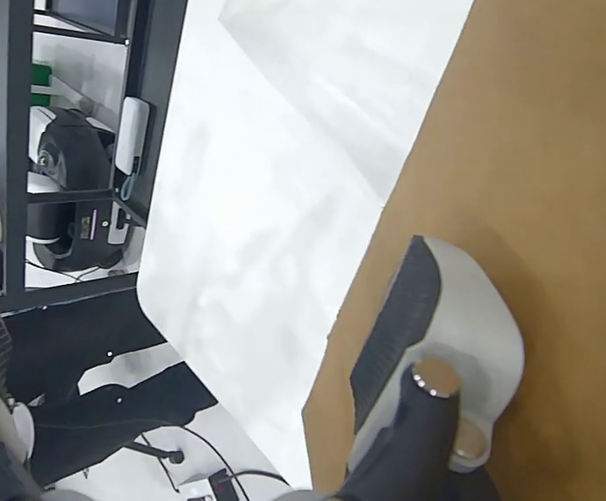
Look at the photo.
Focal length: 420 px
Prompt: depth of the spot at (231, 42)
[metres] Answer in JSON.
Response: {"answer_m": 0.335}

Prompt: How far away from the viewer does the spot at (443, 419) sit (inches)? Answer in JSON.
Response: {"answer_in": 3.0}

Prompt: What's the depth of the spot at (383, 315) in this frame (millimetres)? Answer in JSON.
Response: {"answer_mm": 104}

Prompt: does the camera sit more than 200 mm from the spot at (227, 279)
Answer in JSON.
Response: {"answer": true}

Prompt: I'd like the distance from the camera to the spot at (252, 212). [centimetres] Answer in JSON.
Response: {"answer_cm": 35.0}

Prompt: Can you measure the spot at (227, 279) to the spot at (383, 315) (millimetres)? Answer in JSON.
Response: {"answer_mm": 292}

